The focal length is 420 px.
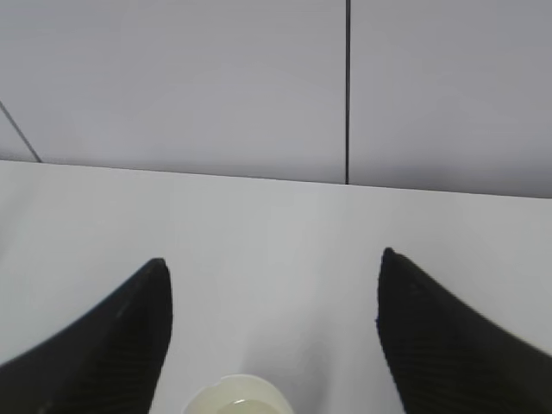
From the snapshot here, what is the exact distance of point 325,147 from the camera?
46.0cm

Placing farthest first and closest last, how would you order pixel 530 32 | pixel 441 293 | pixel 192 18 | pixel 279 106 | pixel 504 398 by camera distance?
pixel 279 106, pixel 192 18, pixel 530 32, pixel 441 293, pixel 504 398

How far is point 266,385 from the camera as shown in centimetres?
25.7

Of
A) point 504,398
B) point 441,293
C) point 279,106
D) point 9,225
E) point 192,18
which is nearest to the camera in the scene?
point 504,398

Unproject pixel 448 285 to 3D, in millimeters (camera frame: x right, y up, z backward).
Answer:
(150, -84, -376)

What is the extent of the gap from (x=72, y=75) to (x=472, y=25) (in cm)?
38.8

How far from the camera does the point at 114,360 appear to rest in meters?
0.080

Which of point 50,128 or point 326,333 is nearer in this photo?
point 326,333

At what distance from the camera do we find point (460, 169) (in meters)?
0.448

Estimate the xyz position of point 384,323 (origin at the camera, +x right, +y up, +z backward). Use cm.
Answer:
(2.9, -3.6, -11.7)

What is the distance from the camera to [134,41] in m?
0.404

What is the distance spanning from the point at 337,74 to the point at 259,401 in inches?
10.90

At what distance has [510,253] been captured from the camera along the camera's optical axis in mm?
389

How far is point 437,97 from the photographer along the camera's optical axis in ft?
1.275

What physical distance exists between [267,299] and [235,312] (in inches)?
1.25

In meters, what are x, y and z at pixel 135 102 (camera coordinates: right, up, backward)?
(-0.154, 0.097, -0.462)

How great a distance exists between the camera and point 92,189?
1.698 ft

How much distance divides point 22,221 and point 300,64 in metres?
0.367

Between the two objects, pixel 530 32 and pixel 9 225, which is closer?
pixel 530 32

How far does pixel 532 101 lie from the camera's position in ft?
1.232

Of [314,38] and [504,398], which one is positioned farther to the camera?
[314,38]

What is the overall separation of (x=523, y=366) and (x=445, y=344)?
0.017 metres

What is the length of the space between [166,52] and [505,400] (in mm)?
404
